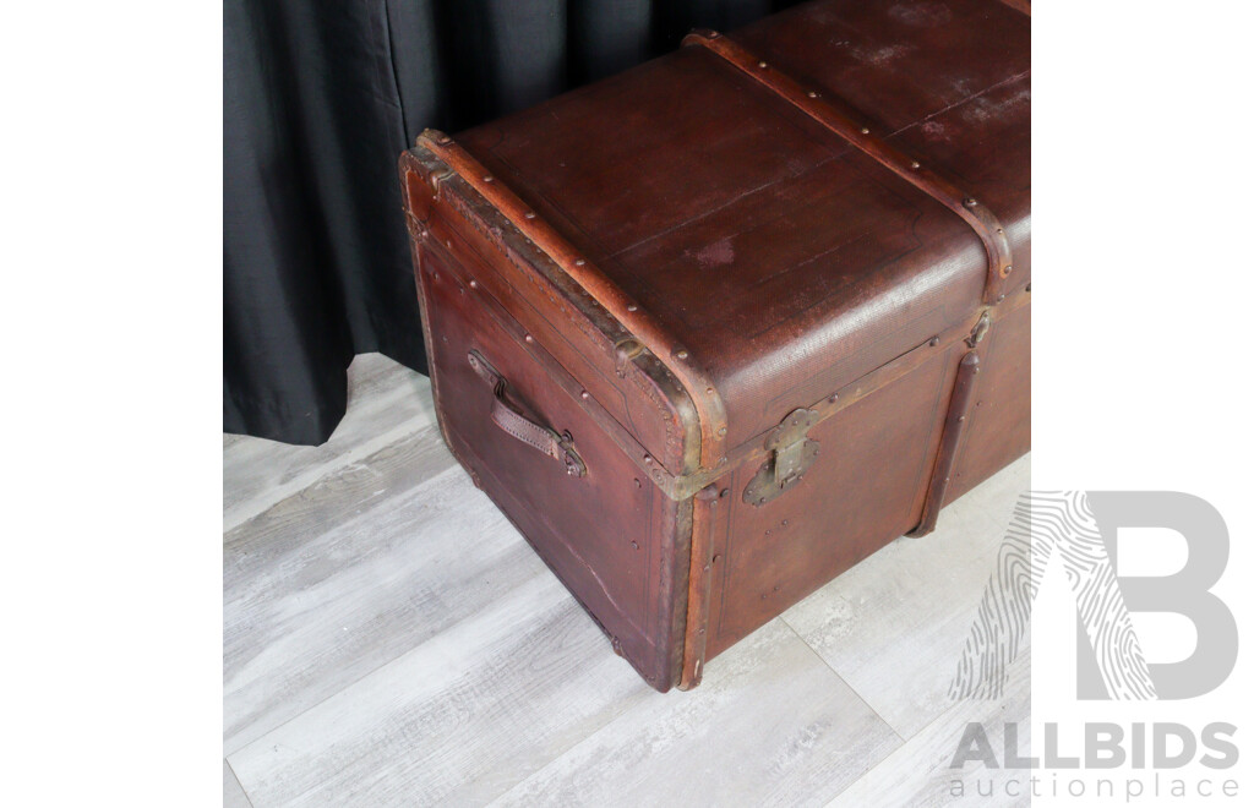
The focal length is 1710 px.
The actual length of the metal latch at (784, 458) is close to 0.11 meters.
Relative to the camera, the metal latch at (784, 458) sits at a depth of 1.67 meters.
